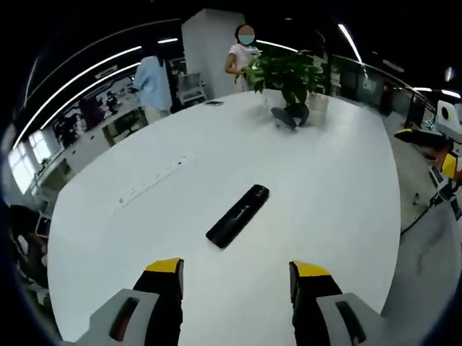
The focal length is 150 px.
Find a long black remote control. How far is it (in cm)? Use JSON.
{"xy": [237, 216], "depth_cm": 26.5}
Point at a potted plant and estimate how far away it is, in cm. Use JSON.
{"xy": [285, 73], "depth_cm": 45.0}
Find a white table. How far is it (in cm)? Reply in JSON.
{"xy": [324, 187], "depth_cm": 31.2}
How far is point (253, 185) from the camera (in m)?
0.332
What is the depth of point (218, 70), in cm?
206.0
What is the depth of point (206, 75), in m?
2.272
